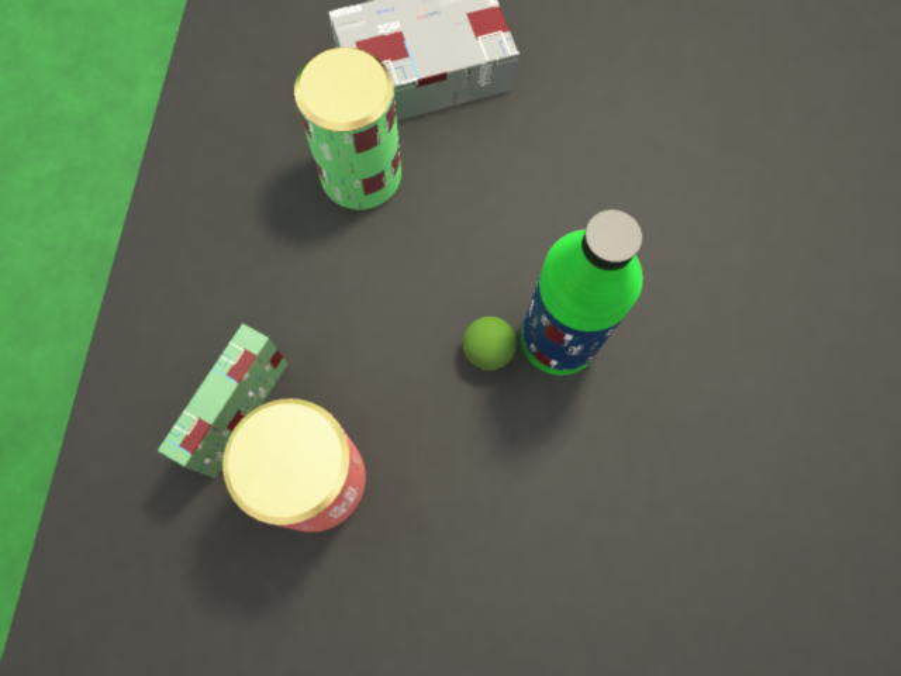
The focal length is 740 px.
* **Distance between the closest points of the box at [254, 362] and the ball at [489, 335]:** 5 inches
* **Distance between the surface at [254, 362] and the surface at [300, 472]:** 4 inches
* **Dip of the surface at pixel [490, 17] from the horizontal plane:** 0 deg
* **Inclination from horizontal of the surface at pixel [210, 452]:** 90 deg
